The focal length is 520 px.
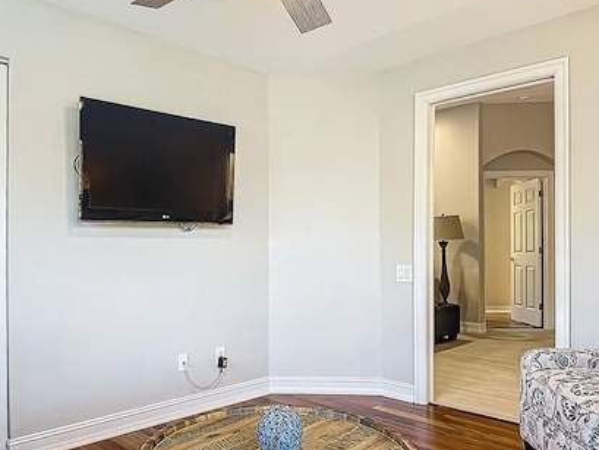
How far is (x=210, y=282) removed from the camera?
12.1ft

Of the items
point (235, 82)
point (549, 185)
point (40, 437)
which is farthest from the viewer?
point (549, 185)

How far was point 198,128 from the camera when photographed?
11.5ft

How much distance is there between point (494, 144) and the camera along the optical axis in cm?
708

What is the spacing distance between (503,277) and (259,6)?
7.04 m

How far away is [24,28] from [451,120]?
548 cm

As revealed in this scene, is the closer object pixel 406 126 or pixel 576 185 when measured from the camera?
pixel 576 185

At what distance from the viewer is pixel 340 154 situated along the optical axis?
4183mm

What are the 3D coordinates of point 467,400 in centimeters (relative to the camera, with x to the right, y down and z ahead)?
(122, 129, 392)

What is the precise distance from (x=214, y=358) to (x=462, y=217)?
4400 mm

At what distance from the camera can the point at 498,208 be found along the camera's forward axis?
891 centimetres

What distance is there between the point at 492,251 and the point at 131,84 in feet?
23.1

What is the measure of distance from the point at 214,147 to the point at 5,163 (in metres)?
1.37

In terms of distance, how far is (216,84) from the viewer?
3.76 m

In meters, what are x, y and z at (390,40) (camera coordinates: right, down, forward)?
(0.58, -1.21, 3.53)

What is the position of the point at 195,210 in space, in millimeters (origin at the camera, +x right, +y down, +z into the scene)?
(-702, -97, 3465)

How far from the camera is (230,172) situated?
3711 mm

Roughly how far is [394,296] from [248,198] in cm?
134

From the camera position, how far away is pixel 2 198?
2.64 meters

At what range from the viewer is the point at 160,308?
3368 mm

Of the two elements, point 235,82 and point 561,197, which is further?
point 235,82

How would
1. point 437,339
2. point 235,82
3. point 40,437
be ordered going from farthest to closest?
point 437,339 > point 235,82 > point 40,437

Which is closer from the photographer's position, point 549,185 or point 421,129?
point 421,129
